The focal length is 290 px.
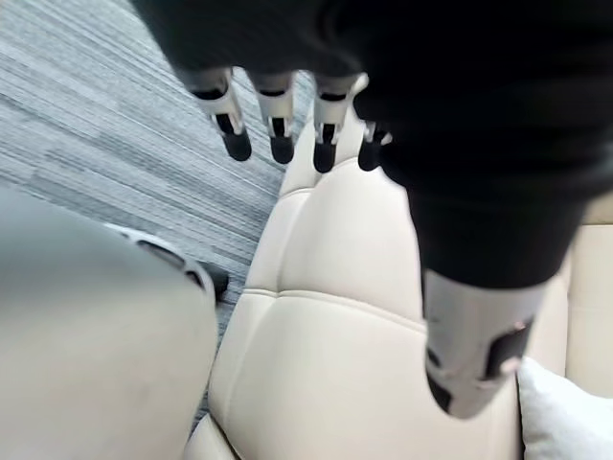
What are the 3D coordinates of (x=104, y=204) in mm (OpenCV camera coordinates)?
(-355, -57, 492)

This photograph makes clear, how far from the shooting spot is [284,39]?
57 mm

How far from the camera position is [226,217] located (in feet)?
1.936

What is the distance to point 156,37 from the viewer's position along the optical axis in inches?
2.64

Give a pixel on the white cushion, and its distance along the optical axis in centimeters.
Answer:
(564,422), 35.5 centimeters

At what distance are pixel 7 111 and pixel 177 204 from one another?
0.897ft

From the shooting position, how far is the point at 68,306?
17.4 cm

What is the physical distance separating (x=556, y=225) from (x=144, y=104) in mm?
658

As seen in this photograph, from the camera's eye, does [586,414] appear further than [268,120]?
Yes

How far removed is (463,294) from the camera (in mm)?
58

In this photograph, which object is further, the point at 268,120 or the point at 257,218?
the point at 257,218

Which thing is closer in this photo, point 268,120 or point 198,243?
point 268,120

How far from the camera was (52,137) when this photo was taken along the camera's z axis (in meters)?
0.465

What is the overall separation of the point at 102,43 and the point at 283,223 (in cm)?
46.8

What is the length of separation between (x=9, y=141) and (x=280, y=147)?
52.0cm

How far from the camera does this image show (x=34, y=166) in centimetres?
44.6

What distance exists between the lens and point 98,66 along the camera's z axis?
510 mm

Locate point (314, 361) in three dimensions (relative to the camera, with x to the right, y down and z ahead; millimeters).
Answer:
(0, 110, 258)
